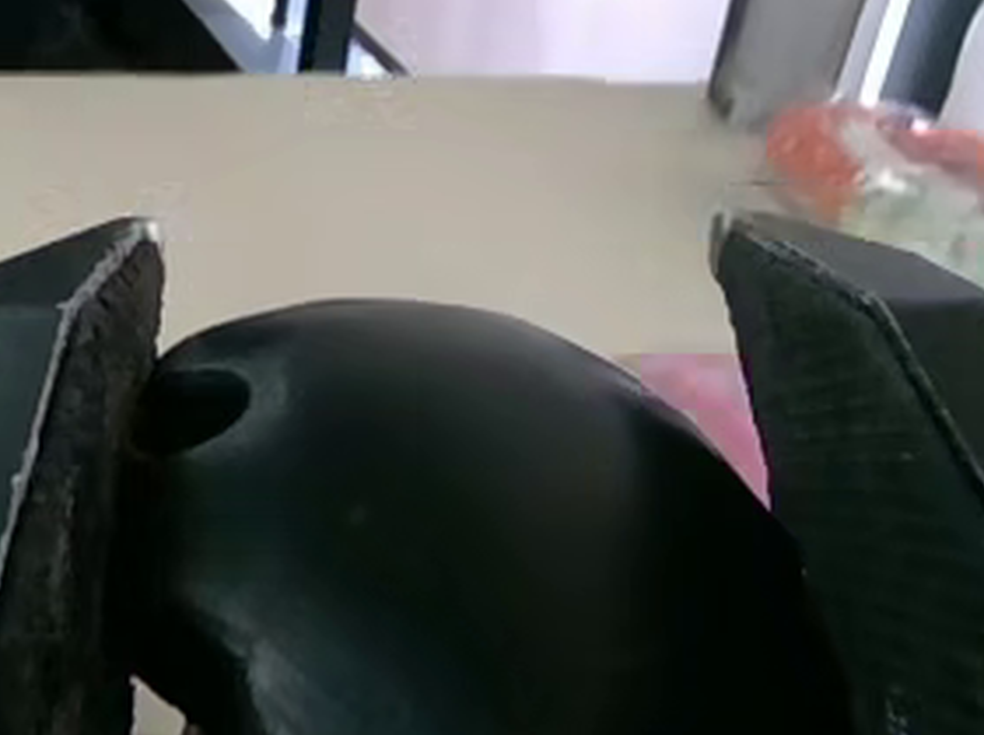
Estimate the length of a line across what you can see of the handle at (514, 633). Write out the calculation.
Physical size ≈ 4.2 cm
Opposite edges: (116, 541), (847, 710)
Size in pixels = sqrt((847 - 116)^2 + (710 - 541)^2) = 750 px
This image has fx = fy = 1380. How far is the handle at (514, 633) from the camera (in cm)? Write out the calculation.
Depth = focal length * physical size / size in pixels = 1380 * 4.2 / 750 = 7.7 cm
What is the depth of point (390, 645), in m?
0.07
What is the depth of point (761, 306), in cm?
8.9
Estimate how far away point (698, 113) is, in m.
0.95
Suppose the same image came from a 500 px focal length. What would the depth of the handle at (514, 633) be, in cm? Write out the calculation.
Depth = focal length * physical size / size in pixels = 500 * 4.2 / 750 = 2.8 cm
